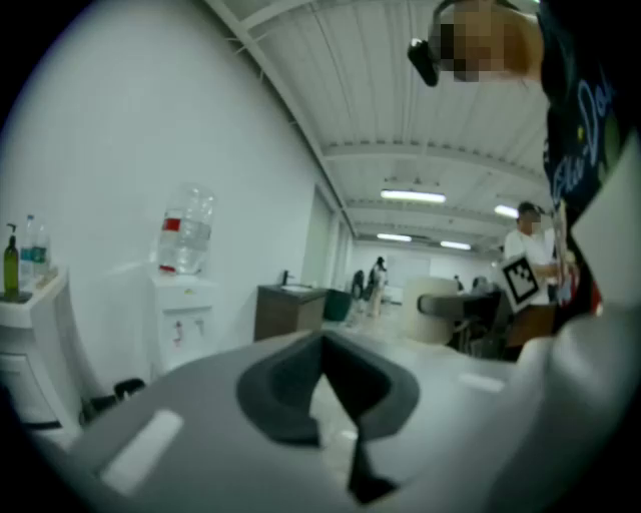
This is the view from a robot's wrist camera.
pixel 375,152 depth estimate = 176.8 cm
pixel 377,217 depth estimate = 421.1 cm
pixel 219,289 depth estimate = 99.8 cm
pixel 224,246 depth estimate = 101.7 cm
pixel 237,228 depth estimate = 111.1 cm
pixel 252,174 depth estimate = 116.4 cm
